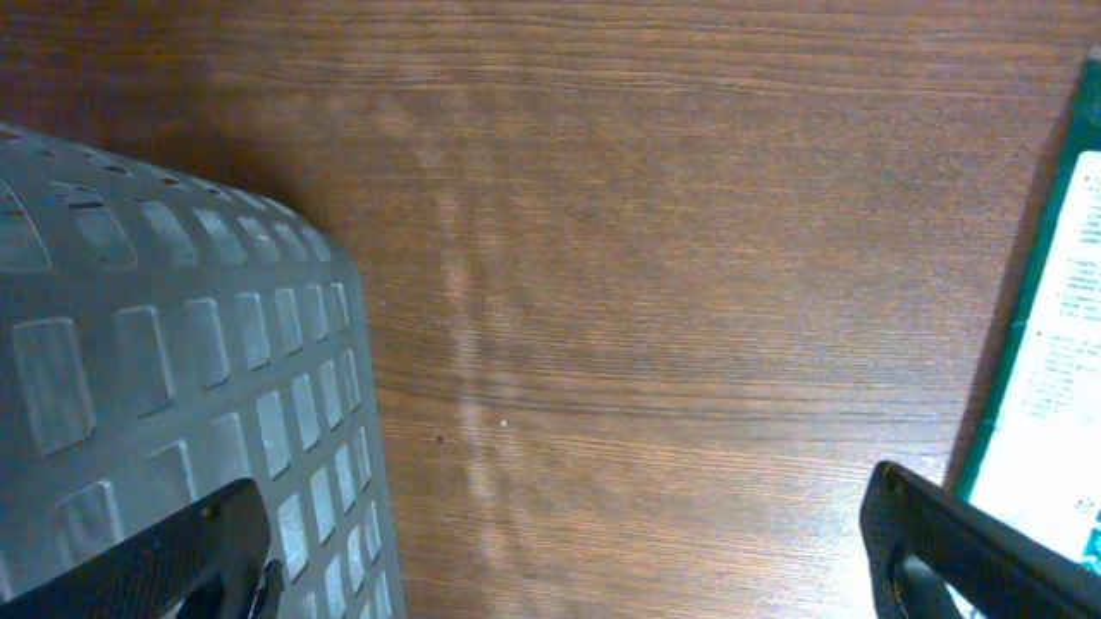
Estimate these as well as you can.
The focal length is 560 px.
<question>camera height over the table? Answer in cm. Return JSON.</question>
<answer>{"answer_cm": 28.5}</answer>
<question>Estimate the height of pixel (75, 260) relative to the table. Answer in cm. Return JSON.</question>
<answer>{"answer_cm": 17.6}</answer>
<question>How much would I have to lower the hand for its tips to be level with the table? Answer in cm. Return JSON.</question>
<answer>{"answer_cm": 19.6}</answer>
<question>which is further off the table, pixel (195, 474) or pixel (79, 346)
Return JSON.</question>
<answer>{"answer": "pixel (79, 346)"}</answer>
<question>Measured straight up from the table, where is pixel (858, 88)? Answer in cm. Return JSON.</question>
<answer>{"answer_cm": 0.0}</answer>
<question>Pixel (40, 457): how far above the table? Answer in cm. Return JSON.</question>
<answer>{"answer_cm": 19.6}</answer>
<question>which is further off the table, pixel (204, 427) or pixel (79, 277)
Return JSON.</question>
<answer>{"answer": "pixel (79, 277)"}</answer>
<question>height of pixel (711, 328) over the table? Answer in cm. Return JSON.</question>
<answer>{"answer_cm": 0.0}</answer>
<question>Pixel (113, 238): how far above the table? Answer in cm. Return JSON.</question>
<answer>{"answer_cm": 16.2}</answer>
